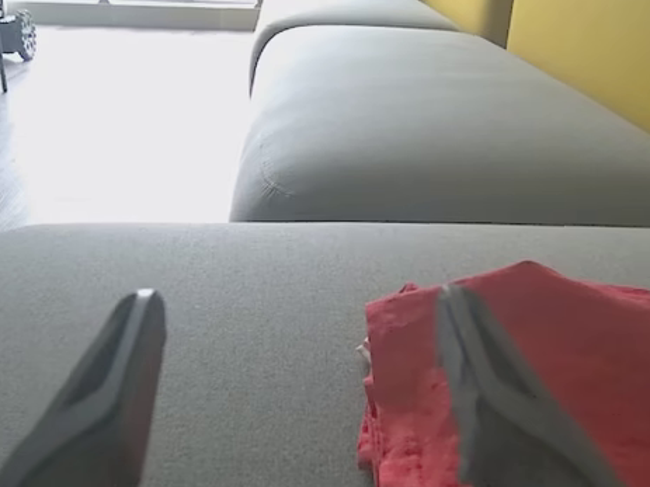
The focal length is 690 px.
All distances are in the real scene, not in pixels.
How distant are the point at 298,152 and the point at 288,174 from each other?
1.92 inches

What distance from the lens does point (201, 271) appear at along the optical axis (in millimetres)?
465

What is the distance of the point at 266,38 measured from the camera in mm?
1868

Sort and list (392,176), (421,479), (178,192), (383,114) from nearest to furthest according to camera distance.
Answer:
(421,479)
(392,176)
(383,114)
(178,192)

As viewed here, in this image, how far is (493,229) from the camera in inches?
22.11

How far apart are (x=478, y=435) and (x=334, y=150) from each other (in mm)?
716

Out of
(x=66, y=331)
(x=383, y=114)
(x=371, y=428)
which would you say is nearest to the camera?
(x=371, y=428)

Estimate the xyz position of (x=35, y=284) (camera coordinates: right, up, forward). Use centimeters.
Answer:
(-19.4, -2.7, 45.1)

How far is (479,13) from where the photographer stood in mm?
1882

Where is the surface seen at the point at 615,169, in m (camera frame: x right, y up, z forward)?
(0.327, 0.084, 0.787)

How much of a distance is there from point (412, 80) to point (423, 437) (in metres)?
0.87

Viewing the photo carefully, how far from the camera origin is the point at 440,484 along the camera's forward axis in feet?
0.86

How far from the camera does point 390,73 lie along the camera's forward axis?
1.12m

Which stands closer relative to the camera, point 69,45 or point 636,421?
point 636,421

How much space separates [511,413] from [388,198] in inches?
26.11

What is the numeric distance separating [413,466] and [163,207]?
1.36m

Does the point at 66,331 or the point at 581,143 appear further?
the point at 581,143

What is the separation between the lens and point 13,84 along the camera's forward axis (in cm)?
249.6

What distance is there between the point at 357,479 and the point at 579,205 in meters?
0.55

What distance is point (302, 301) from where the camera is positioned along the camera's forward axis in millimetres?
427

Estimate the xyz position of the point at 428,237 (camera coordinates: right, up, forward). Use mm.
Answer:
(80, 4, 535)

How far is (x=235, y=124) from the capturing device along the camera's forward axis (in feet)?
7.27

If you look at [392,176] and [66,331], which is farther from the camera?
[392,176]
